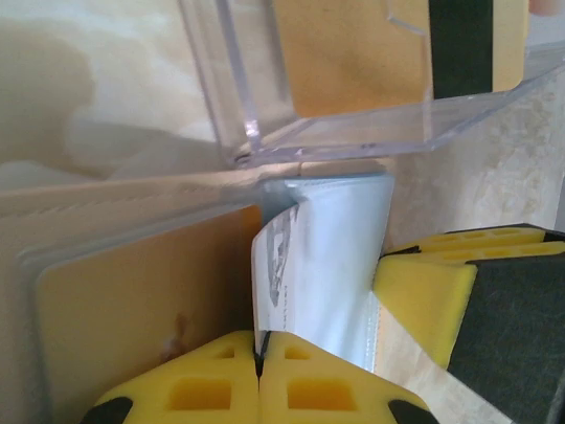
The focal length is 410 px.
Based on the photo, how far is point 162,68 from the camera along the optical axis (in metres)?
0.088

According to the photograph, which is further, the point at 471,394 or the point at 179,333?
the point at 471,394

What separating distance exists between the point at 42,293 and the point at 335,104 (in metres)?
0.083

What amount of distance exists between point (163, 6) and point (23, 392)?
83mm

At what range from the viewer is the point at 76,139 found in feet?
0.251

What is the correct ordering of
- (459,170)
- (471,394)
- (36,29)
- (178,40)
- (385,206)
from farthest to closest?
(471,394) > (459,170) > (385,206) > (178,40) > (36,29)

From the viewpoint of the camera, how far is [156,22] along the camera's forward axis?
85 mm

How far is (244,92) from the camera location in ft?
0.350

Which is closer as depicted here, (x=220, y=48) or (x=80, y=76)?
(x=80, y=76)

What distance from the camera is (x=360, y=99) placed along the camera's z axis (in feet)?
0.352

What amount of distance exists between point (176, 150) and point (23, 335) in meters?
0.049

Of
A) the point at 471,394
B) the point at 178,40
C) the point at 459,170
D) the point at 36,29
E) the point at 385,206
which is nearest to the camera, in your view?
the point at 36,29

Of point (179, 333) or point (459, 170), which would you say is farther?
point (459, 170)

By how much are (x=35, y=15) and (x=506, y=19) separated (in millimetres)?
95

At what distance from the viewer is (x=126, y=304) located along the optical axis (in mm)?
90

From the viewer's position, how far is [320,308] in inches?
5.48

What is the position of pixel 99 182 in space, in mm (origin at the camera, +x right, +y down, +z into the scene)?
(-37, -6, 81)

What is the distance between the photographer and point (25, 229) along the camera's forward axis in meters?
0.072

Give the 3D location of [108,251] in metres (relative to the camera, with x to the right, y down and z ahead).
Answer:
(-0.037, 0.008, 0.085)

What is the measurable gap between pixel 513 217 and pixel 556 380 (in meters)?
0.250

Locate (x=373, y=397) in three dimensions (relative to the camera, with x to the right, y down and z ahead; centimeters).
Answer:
(1.4, 2.9, 6.5)

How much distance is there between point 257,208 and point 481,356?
0.276 ft

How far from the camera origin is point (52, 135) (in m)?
0.073
